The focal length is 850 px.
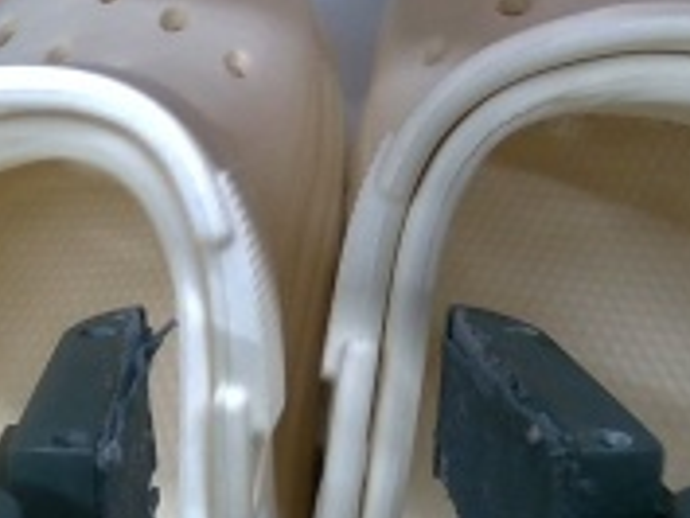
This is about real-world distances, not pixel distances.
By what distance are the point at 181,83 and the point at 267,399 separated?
0.077 m

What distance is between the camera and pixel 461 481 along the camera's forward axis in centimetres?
9.7

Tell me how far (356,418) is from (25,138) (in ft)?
0.170

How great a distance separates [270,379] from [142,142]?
0.101ft

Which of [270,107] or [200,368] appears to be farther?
[270,107]

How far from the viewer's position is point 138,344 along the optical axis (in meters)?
0.092

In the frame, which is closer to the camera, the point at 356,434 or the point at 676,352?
the point at 356,434

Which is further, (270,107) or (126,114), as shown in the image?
(270,107)

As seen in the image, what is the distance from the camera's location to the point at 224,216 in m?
0.094

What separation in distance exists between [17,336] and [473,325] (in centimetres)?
9.6

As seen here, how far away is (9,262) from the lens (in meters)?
0.154

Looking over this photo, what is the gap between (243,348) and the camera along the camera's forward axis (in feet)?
0.310

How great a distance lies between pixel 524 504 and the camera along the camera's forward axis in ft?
0.266

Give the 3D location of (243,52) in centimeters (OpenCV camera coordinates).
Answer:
(-1.9, -3.8, 15.9)

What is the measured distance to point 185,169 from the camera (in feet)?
0.306

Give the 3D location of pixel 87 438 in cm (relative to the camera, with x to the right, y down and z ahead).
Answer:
(-2.2, 1.6, 7.0)

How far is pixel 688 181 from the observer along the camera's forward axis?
5.29 inches

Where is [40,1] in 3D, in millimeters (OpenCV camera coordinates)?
(-62, -52, 170)

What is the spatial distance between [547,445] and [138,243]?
0.098m

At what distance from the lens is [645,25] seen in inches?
3.75

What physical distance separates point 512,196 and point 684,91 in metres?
0.053
